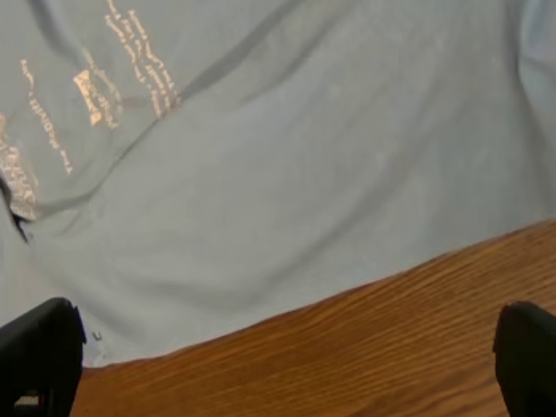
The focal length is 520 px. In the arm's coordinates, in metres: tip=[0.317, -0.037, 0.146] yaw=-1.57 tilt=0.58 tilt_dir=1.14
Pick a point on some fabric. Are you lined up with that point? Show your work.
Fabric: at (289, 67)
Where the gripper would land: (470, 158)
Offset right in the picture ≈ -0.094 m
Offset up in the picture ≈ 0.036 m
Picture right, in the arm's axes = (cos(yaw), sin(yaw)) = (cos(-1.57), sin(-1.57)) = (0.001, -1.000)
Picture up, in the arm's axes = (-sin(yaw), cos(yaw)) = (1.000, 0.001)
Move = offset right × picture right + offset up × picture up = -0.094 × (0.001, -1.000) + 0.036 × (1.000, 0.001) = (0.036, 0.094) m
Goal = tip + move = (0.317, -0.037) + (0.036, 0.094) = (0.353, 0.057) m
Distance to move = √(0.036² + 0.094²) = 0.101 m
Lined up (within 0.02 m)? 0.101 ≥ 0.02, so no
